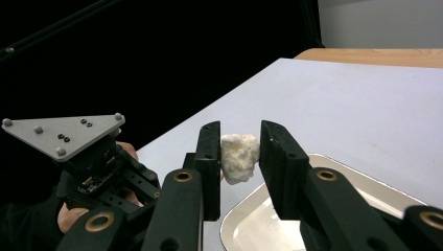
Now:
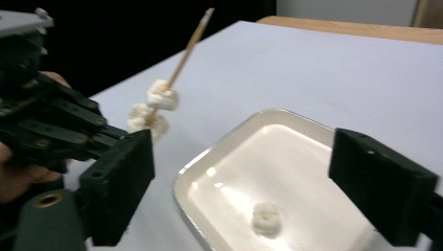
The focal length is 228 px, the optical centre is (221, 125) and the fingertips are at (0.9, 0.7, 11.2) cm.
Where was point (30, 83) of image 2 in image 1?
[110, 159]
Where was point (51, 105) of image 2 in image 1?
[123, 176]
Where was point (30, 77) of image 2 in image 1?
[110, 157]
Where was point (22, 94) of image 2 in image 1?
[105, 170]
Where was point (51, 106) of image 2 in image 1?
[123, 177]
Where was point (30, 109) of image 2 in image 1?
[109, 181]
